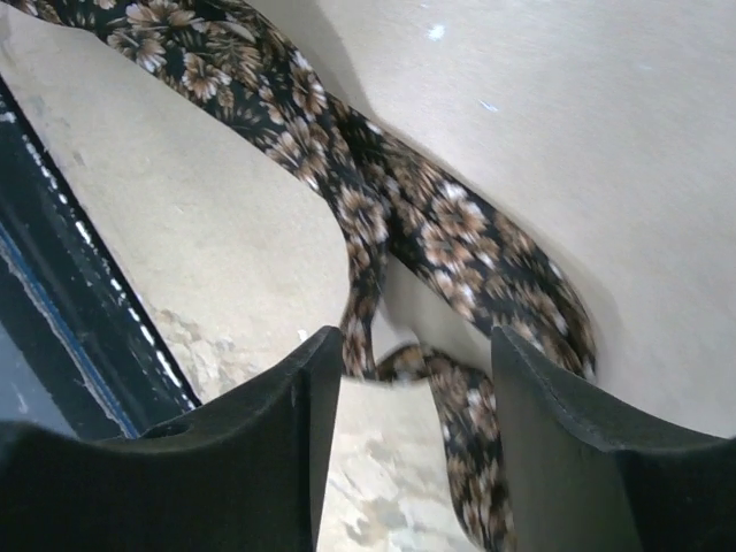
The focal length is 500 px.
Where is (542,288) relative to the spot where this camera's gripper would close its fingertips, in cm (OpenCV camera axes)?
(6.3, -1.2, 6.6)

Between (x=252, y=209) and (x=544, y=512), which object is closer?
(x=544, y=512)

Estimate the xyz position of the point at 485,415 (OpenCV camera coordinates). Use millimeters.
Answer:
(58, 68, 237)

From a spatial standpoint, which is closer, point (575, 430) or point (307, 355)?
point (575, 430)

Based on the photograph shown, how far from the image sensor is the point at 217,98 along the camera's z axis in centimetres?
24.8

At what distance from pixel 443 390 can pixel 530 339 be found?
52 millimetres

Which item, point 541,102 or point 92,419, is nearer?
point 541,102

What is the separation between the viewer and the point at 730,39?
0.164 m

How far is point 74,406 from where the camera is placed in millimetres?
364

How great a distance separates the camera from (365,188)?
0.761 feet

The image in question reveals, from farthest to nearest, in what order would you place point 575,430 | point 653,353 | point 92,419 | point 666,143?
point 92,419, point 653,353, point 666,143, point 575,430

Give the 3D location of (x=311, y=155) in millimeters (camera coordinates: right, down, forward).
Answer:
(-26, -56, 238)

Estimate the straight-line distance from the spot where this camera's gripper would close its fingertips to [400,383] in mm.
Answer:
119

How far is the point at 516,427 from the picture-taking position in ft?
0.336

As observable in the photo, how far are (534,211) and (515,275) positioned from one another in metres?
0.030

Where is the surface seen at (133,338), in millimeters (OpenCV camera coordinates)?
(-145, 39, 327)

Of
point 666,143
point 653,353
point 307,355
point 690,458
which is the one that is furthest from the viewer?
point 653,353

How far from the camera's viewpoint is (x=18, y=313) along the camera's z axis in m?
0.354

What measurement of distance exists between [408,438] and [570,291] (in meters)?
0.123

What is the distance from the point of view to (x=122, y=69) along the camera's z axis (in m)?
0.269

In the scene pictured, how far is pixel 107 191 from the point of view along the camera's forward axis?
11.80 inches

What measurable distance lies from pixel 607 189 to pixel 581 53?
0.176ft

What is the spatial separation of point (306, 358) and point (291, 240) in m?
0.155

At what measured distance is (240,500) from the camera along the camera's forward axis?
0.214 ft

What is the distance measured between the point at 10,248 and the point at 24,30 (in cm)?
13.2

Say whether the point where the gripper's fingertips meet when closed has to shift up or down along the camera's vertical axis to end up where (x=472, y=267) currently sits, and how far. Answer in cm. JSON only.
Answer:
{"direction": "up", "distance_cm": 2.2}

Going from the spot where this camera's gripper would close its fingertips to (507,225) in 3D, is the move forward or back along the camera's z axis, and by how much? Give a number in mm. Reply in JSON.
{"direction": "forward", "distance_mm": 66}
